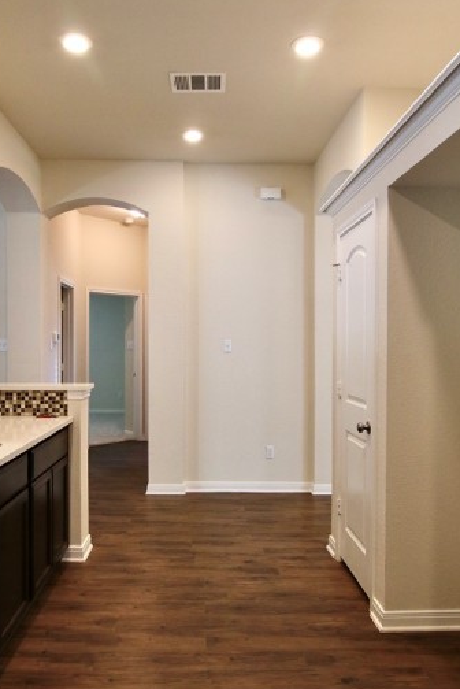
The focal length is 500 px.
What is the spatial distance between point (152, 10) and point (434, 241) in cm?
181

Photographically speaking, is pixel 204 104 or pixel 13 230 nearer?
pixel 204 104

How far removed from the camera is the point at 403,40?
9.17ft

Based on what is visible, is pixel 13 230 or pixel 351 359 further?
pixel 13 230

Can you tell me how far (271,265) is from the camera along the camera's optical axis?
477 centimetres

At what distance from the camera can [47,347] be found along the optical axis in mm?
4756

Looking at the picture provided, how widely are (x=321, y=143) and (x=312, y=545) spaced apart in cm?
320

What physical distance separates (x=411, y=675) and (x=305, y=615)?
1.88 feet

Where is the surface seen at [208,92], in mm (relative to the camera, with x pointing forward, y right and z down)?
(3335, -148, -1690)

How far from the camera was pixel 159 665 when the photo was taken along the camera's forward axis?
210cm

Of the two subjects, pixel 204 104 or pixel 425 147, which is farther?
pixel 204 104

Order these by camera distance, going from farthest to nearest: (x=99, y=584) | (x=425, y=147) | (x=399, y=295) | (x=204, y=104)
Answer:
(x=204, y=104)
(x=99, y=584)
(x=399, y=295)
(x=425, y=147)

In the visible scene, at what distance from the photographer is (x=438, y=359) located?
7.85 feet

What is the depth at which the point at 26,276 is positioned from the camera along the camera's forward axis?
4.48 metres

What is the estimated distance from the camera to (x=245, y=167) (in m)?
4.76

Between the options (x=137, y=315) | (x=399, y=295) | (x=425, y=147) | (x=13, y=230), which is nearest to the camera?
(x=425, y=147)

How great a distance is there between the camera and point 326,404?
466 cm

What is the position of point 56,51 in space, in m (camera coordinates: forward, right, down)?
(2.83, -1.00, -1.69)

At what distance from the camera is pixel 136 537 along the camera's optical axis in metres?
3.49

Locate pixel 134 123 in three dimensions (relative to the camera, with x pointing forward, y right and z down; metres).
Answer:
(3.81, -0.74, -1.70)

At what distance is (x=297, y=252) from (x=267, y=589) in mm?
3041

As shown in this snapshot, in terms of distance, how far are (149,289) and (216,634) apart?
9.82 feet

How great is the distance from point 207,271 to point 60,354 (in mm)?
2215
